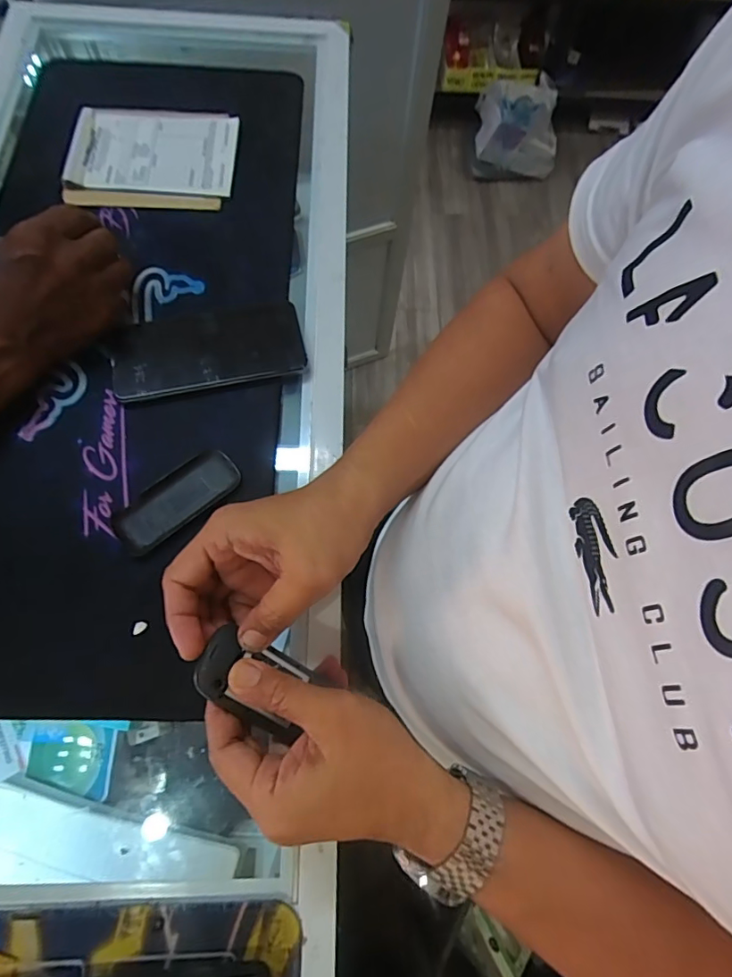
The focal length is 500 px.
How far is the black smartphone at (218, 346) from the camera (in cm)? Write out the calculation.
Edge pixels: (111, 366), (301, 335)
Physical size parallel to the image plane ≈ 17.7 cm
Size in the image = √((301 - 111)² + (366 - 335)²) = 193 px
Depth = focal length × physical size / size in the image = 500 × 17.7 / 193 = 45.9 cm
